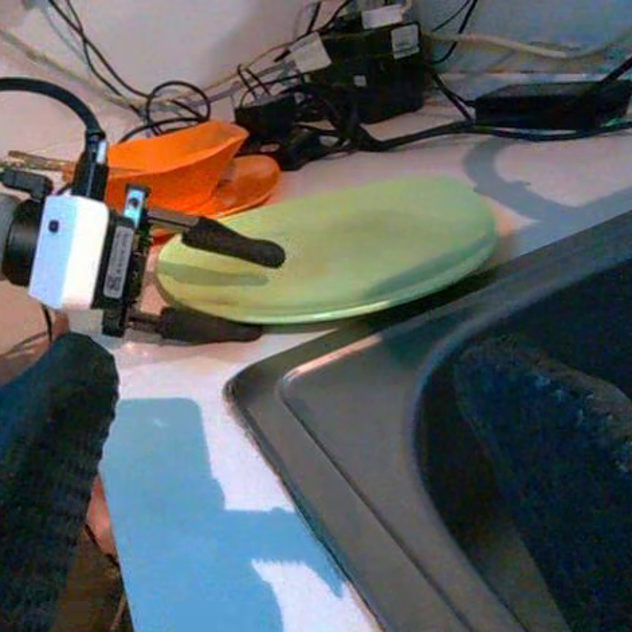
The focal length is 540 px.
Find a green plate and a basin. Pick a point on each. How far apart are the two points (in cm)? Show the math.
Green plate: at (375, 247), depth ≈ 36.7 cm
Basin: at (350, 412), depth ≈ 23.4 cm
Gap across the image ≈ 9.6 cm
Depth gap = 36.7 − 23.4 = 13.3 cm
Straight-line distance = √(gap across the image² + depth gap²) = √(9.6² + 13.3²) = 16.4 cm
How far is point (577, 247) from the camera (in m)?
0.320
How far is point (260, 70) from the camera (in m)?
0.844
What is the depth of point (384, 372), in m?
0.255
